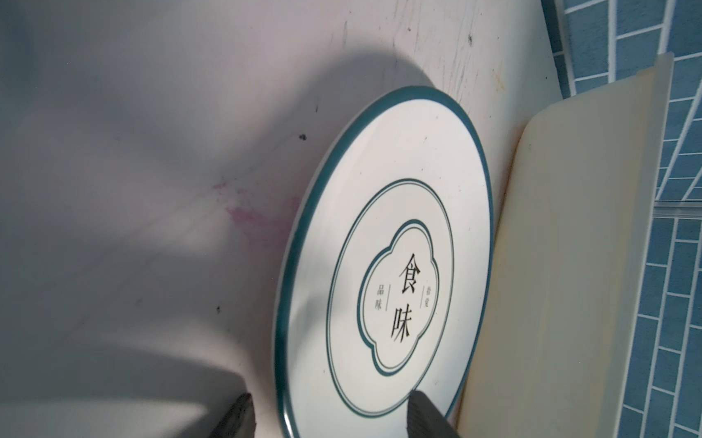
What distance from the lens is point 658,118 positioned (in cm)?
20.9

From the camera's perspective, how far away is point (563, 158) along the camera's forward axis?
0.244 m

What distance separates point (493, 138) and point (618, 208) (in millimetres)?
95

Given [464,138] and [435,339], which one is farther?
[435,339]

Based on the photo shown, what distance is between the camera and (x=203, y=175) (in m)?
0.078

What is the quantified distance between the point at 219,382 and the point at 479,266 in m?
0.184

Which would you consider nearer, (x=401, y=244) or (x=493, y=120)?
(x=401, y=244)

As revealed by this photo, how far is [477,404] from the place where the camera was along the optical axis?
0.754 feet

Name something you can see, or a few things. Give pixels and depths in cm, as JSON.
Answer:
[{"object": "table", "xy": [116, 190], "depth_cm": 6.4}, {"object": "ringed plate", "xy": [390, 249], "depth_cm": 14.2}, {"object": "plastic bin", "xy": [564, 274], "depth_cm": 21.5}]

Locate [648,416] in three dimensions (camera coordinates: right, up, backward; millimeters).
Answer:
(730, -454, -698)

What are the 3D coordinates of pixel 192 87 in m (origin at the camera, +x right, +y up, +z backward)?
(-0.044, 0.034, -0.076)

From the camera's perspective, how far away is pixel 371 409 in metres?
0.136

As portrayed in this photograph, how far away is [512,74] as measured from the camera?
0.265 m

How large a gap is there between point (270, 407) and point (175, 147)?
9.0 centimetres

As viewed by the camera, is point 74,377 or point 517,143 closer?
point 74,377

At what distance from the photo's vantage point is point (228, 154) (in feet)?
0.274

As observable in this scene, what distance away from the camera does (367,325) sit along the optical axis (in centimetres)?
13.1

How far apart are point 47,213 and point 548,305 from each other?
275 mm
